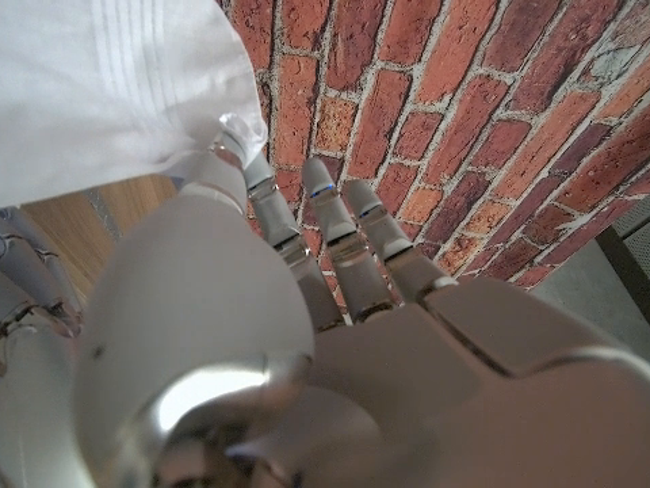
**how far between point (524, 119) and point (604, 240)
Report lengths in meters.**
It comes to 1.315 m.

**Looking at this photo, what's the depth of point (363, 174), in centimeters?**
It's roughly 59.6 cm from the lens.

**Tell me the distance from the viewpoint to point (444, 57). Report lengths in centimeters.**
Depth: 45.5 cm.

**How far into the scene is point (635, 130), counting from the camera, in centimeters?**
Point (635, 130) sits about 54.6 cm away.

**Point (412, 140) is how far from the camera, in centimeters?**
Maybe 54.6 cm.

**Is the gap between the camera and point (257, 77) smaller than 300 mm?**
No

